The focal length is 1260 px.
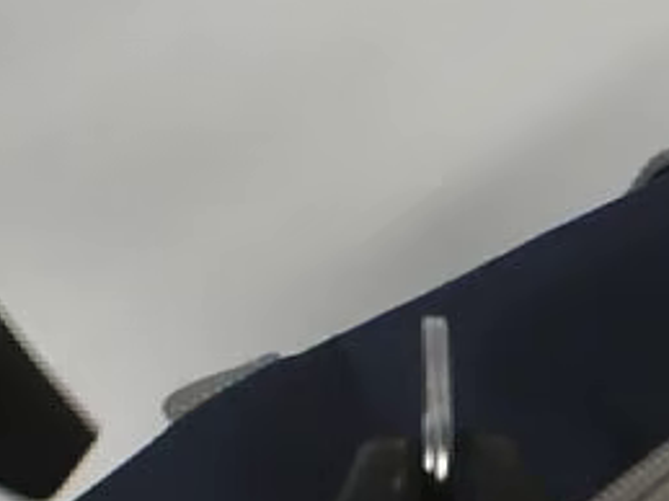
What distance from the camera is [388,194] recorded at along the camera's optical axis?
48.7 cm

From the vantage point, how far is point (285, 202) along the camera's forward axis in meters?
0.50

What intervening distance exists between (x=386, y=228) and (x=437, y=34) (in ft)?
0.31

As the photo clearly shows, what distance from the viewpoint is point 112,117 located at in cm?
54.5

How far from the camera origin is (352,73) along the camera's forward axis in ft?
1.72

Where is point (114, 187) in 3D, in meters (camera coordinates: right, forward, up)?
(-0.088, 0.524, 0.026)

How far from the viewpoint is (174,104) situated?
0.54 m

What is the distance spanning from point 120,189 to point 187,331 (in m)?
0.08

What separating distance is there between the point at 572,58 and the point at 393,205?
94mm

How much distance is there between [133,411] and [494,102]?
0.595 feet

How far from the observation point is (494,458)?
0.11 metres

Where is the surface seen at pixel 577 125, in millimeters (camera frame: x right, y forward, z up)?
(93, 480, 48)

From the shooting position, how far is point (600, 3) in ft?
1.67

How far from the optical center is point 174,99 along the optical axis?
541 millimetres
